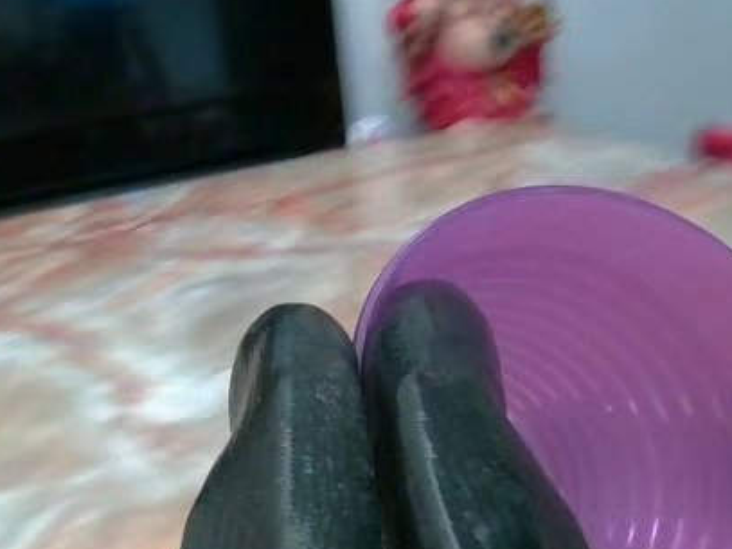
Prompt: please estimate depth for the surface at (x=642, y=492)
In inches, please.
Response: 5.4 in

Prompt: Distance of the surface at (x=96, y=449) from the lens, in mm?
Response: 351 mm

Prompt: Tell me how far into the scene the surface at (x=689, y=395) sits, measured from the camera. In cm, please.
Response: 13.4 cm

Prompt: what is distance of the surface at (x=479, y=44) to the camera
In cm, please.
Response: 133.6 cm

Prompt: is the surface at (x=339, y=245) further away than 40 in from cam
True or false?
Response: false

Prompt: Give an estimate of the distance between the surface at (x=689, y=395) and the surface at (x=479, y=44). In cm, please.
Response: 128.6 cm

